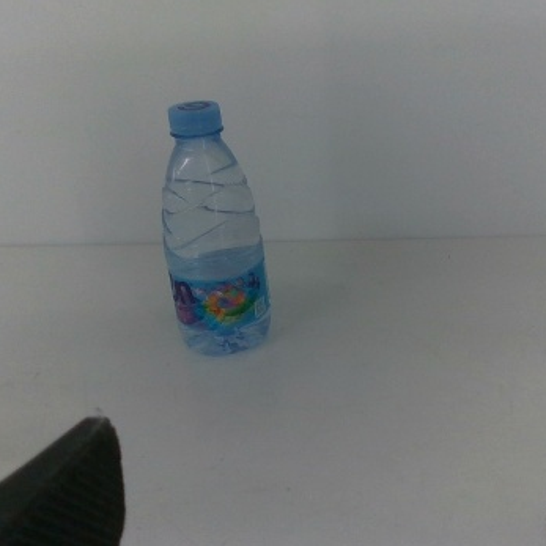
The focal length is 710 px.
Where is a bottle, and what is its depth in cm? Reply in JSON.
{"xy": [214, 255], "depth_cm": 45.2}
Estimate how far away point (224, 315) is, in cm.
46.7
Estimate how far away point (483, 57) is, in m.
0.569
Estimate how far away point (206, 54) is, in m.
0.589
